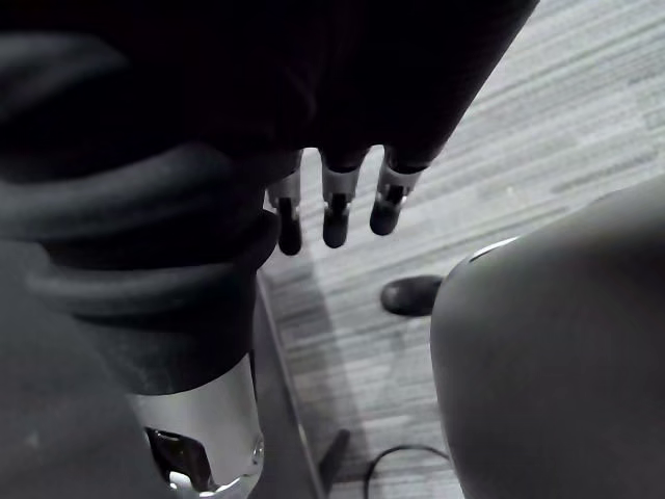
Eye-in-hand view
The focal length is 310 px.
Along the camera's viewing axis, the surface at (482, 162) is 54 cm out.
From the viewpoint of this photo, the surface at (540, 28) is 51 cm away.
When the surface at (601, 415) and the surface at (212, 396) are compared by distance to the camera, the closer is the surface at (212, 396).
Relative to the camera, the surface at (544, 378) sits at a depth of 12 cm.
From the lens, the surface at (658, 280) is about 9 cm away.
